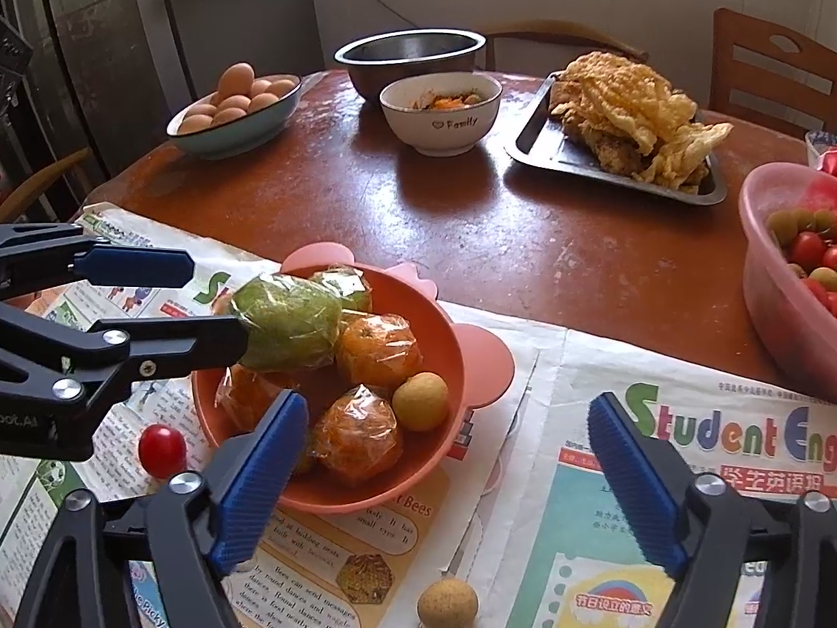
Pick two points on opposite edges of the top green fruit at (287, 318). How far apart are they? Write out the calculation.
Real size ≈ 4.1 cm
Endpoints: (284, 275), (292, 369)
Size in pixels = √((292 - 284)² + (369 - 275)²) = 94 px
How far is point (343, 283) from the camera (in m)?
0.216
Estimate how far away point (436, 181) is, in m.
0.354
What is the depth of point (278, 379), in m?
0.183
